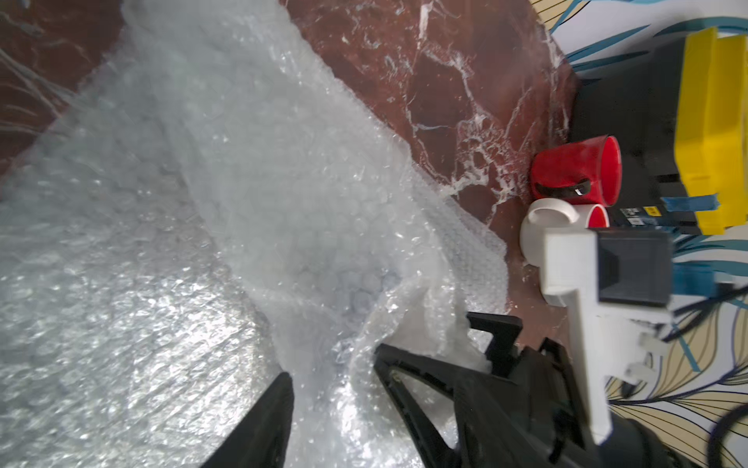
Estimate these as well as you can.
In the image, the sideways direction toward the white mug at (551, 211) for the gripper is right.
With the camera unmoved, the horizontal direction the red mug at (575, 171) must move in to be centred is left.
